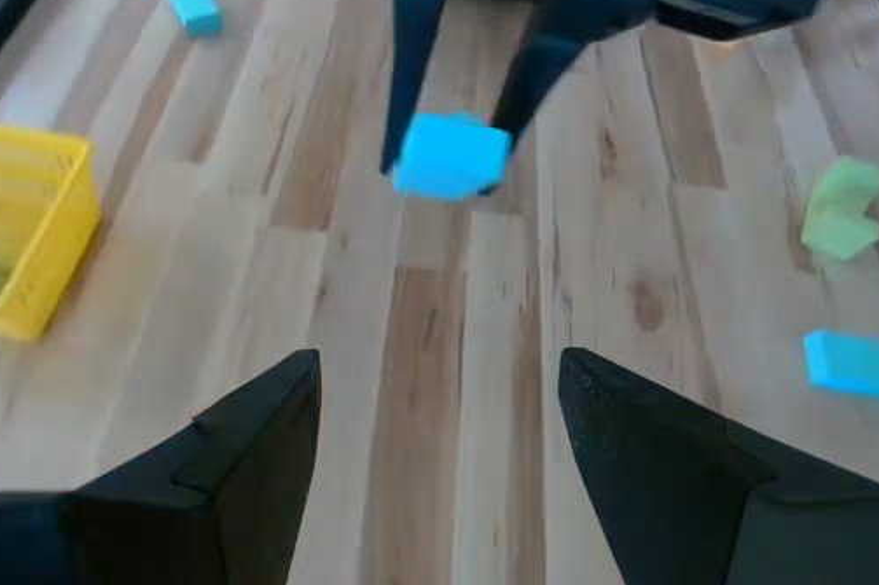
The lateral shift required before the jaws line up with the block at pixel (865, 367) is twenty-five centimetres right.
For the tool tip to get to the cube at pixel (453, 151), move it one centimetre right, three centimetres up and eight centimetres forward.
The axial distance from the jaws to the block at pixel (865, 367) is eighteen centimetres.
